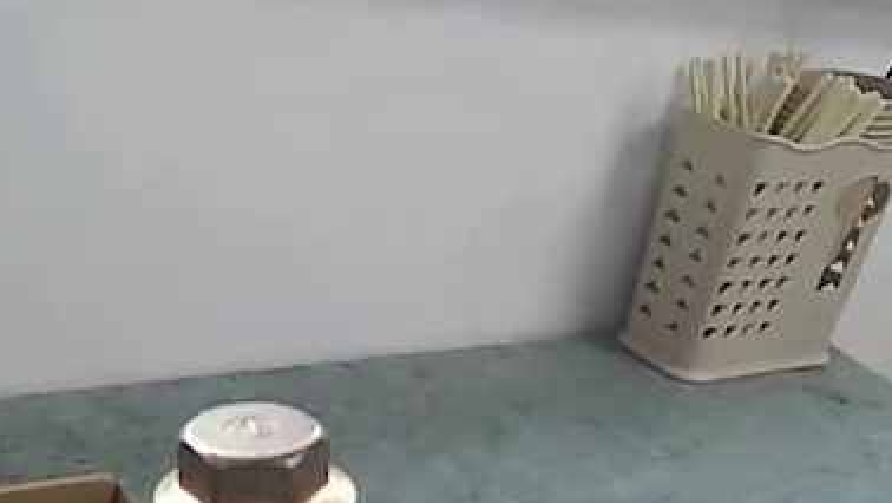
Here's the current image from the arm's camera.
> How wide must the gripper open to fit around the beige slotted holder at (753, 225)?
Roughly 13.8 cm
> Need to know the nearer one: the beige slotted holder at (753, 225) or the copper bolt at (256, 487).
The copper bolt
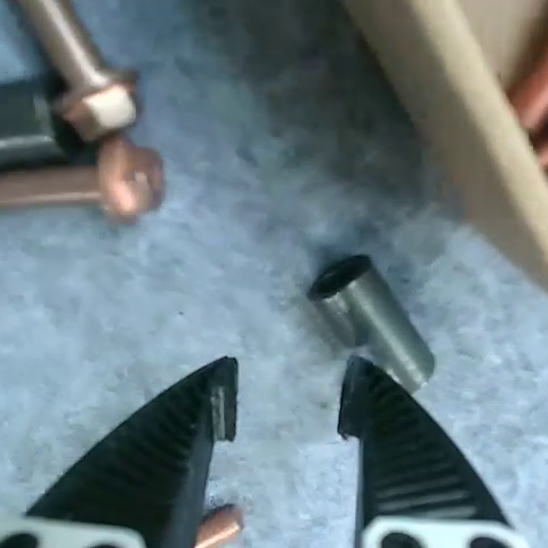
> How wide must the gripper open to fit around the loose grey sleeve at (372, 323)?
Roughly 1.7 cm
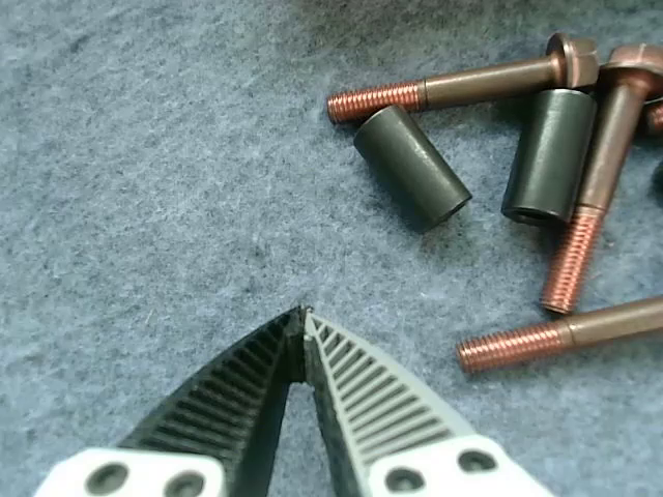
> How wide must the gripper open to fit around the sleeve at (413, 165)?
Roughly 1.7 cm
